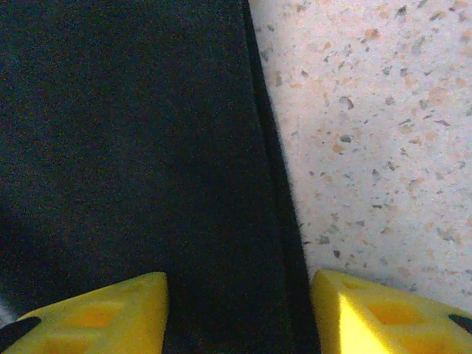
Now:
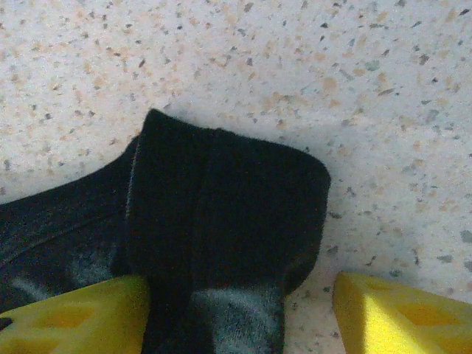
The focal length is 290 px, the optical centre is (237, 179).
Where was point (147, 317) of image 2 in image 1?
on the gripper
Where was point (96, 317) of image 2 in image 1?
on the gripper
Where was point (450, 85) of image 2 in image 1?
out of view
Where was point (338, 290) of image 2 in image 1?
on the gripper
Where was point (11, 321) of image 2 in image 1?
on the gripper
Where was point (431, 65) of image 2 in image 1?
out of view
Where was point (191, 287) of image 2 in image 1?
moved
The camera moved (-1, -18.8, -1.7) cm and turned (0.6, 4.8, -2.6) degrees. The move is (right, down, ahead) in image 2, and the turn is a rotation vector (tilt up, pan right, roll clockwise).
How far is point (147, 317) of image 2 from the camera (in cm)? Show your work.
Match in image 1: it moves with the camera, so can't triangulate
Depth by eye: about 9.2 cm
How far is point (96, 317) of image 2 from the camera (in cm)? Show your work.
Match in image 1: it moves with the camera, so can't triangulate
Depth by eye: about 6.4 cm
